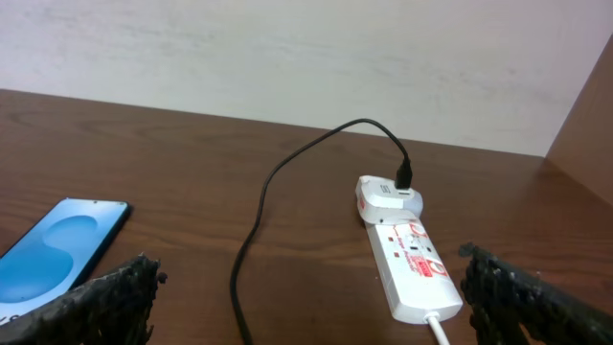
Estimate how far the phone sits to the left or right of the gripper tips. Tell me briefly.
Answer: Something like 219 mm left.
Which way should you move, and how far in each direction, so you point directly at the white adapter located at <424, 300>? Tell me briefly.
Answer: Go 100 mm right and 134 mm down.
What's the distance to the white adapter located at <424, 300> from the camera position? Tell me briefly.
Answer: Depth: 258 mm.
